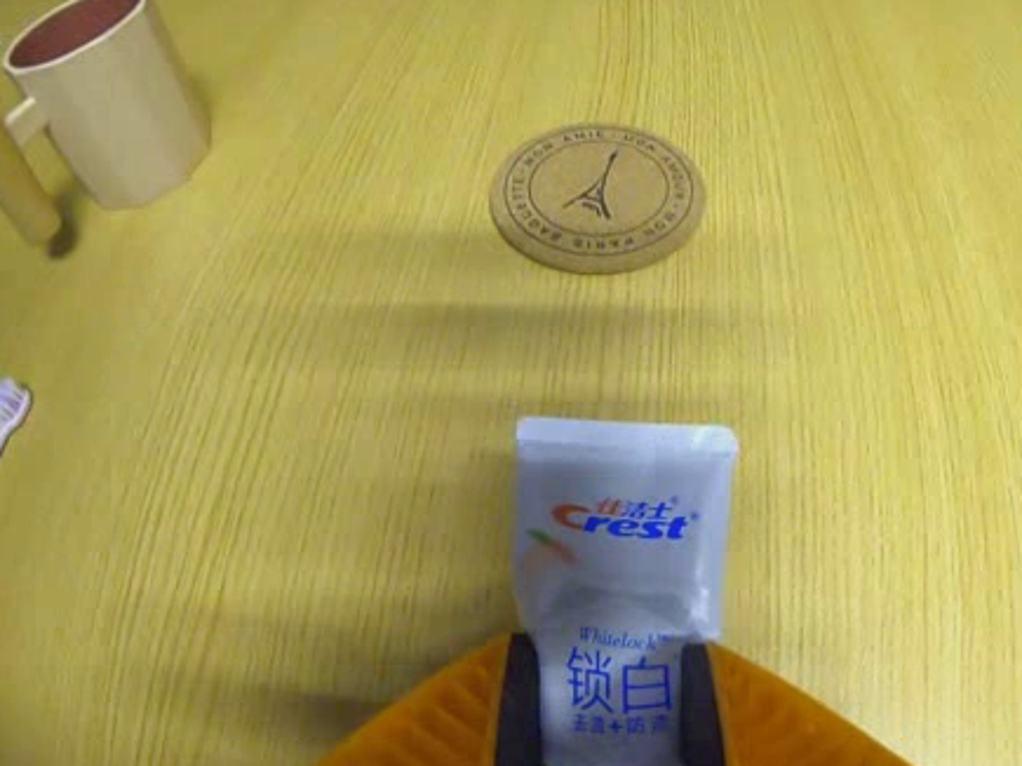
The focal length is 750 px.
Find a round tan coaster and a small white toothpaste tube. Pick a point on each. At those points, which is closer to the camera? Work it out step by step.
Round tan coaster: pixel (593, 186), depth ~ 33.8 cm
Small white toothpaste tube: pixel (626, 487), depth ~ 14.0 cm
Depths: 14.0 < 33.8
Closer: small white toothpaste tube
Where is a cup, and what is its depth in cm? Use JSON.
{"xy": [92, 64], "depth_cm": 25.7}
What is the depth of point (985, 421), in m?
0.265
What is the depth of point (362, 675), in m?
0.211
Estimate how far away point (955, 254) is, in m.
0.315
